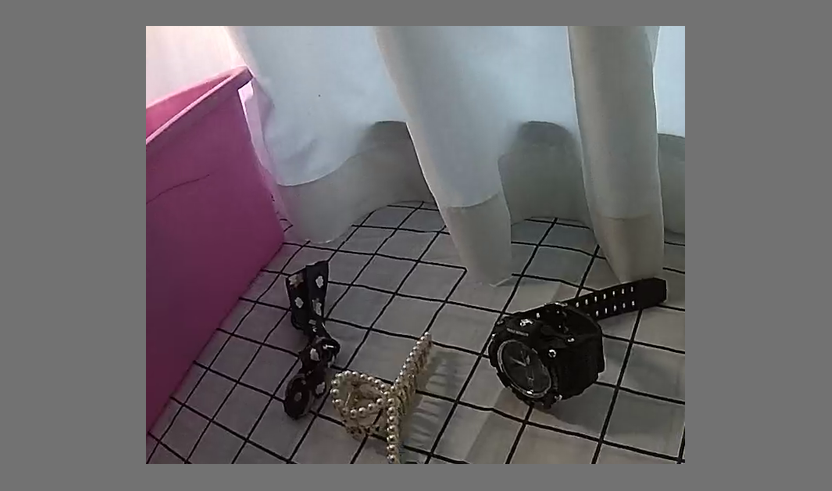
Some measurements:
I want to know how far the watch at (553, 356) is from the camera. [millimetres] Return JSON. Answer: {"estimate_mm": 242}
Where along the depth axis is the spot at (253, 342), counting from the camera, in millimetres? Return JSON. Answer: {"estimate_mm": 399}
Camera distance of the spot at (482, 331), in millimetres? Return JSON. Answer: {"estimate_mm": 333}
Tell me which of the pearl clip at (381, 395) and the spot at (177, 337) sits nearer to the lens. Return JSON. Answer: {"estimate": "pearl clip at (381, 395)"}
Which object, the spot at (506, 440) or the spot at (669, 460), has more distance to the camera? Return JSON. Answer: {"estimate": "spot at (506, 440)"}
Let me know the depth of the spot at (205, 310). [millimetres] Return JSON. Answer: {"estimate_mm": 414}
